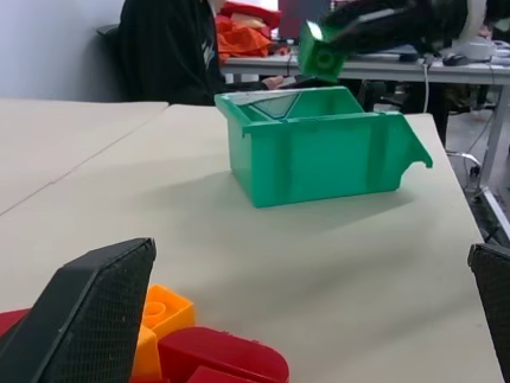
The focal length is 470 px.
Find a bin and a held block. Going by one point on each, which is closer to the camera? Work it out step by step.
Bin: pixel (317, 160), depth ≈ 40.1 cm
Held block: pixel (319, 51), depth ≈ 35.9 cm
Compare the depths: 35.9 < 40.1
Closer: held block
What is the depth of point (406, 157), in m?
0.43
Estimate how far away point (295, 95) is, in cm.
47.6
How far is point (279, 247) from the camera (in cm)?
34.5
